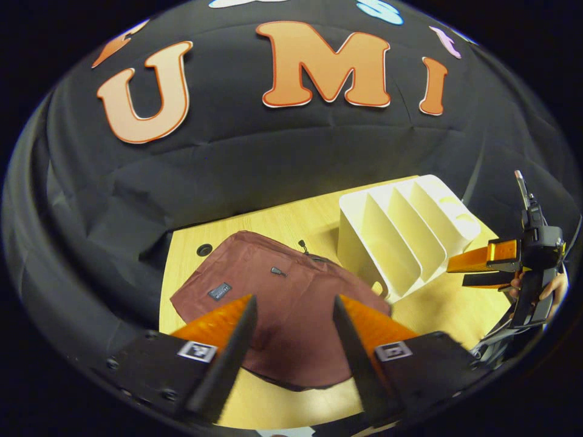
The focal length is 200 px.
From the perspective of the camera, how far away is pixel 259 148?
1.603 ft

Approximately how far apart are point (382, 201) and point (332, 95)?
0.344 metres

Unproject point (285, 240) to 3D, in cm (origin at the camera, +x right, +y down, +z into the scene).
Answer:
(-1.7, 7.7, 58.6)

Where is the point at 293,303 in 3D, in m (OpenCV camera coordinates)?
(0.004, 0.196, 0.358)

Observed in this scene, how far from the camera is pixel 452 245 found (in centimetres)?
35.9

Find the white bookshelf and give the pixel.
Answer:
(405, 233)

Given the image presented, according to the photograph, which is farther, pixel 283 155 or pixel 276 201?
pixel 276 201

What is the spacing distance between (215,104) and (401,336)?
522 mm

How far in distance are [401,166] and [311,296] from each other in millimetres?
710

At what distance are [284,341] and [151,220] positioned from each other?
0.591 meters

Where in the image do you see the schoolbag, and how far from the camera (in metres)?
(279, 303), 0.358 metres

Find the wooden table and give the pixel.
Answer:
[449,309]

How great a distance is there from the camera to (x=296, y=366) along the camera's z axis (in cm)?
25.4

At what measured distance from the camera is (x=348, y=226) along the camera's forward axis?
39.8 centimetres

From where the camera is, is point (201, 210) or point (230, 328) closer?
point (230, 328)

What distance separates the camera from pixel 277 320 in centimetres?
33.2

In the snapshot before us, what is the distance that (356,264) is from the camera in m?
0.407

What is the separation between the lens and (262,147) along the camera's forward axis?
0.488m

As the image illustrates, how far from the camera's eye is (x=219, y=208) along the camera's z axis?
624 millimetres
